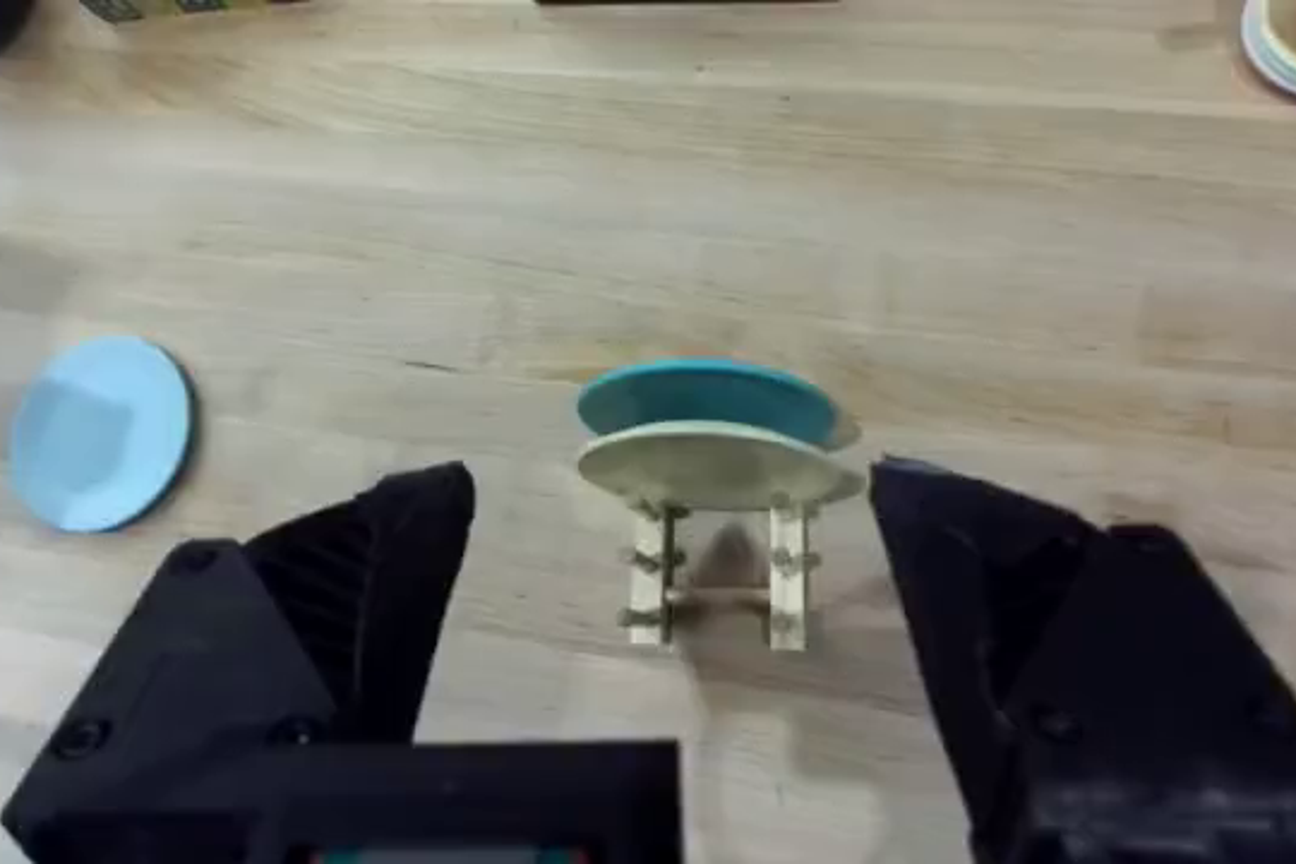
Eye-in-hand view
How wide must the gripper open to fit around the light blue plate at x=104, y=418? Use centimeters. Around 11.6 centimeters across.
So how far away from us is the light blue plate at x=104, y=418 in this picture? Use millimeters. About 510 millimeters from the camera.
